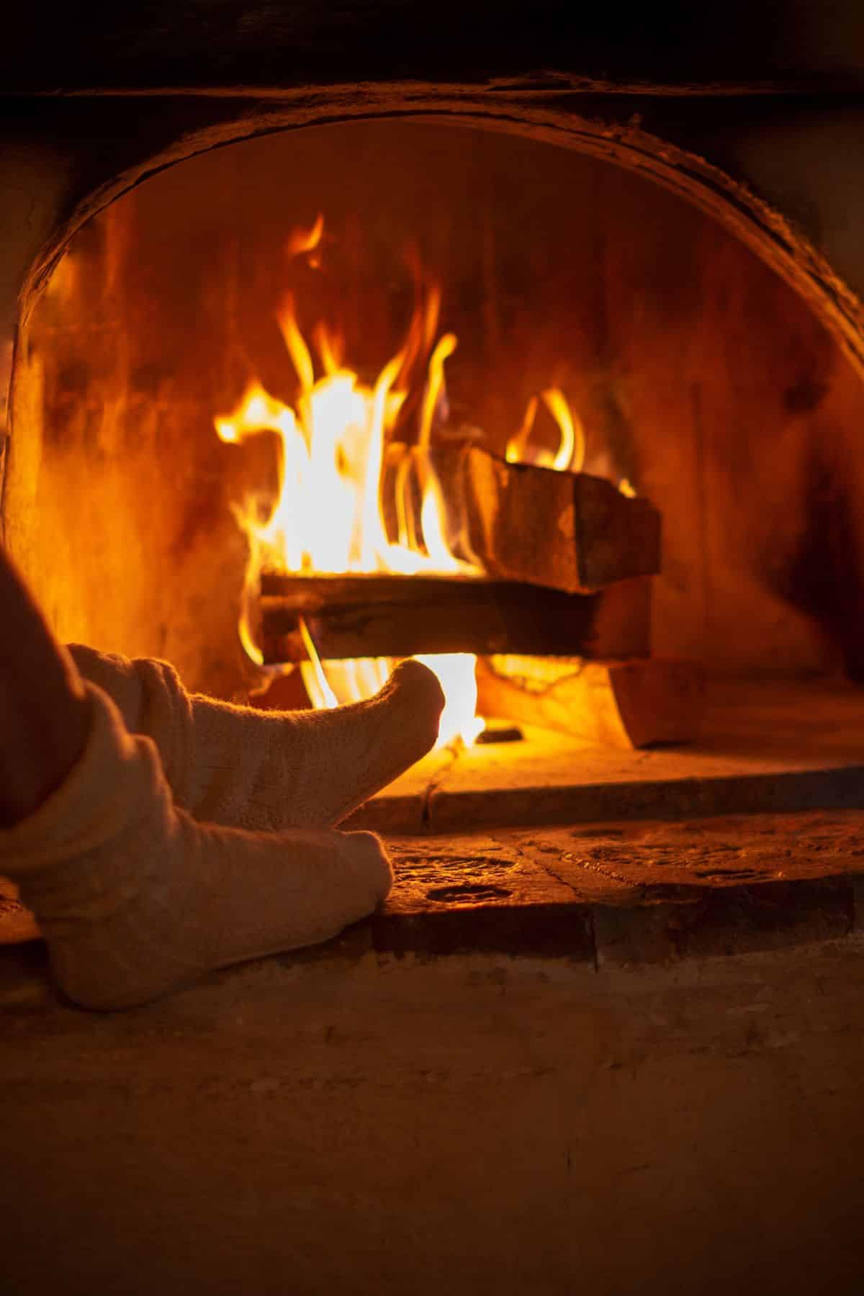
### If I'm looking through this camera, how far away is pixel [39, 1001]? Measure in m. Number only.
0.937

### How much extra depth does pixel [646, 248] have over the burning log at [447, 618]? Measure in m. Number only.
0.324

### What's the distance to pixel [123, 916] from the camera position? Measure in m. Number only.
0.888

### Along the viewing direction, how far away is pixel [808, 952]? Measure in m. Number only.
0.993

